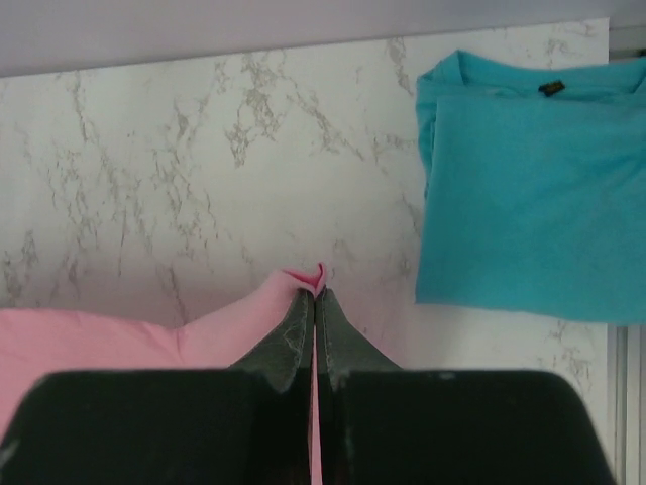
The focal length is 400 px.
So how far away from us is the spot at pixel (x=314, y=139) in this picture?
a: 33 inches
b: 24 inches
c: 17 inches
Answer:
c
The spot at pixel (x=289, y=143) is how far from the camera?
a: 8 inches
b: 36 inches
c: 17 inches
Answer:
c
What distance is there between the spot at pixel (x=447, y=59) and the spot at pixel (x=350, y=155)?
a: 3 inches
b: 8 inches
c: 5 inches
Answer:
c
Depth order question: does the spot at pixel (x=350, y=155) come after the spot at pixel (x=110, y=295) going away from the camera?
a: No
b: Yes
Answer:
a
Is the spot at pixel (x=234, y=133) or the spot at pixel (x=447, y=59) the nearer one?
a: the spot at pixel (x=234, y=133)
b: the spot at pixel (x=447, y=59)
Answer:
b
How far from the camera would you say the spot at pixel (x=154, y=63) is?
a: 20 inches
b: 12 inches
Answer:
a
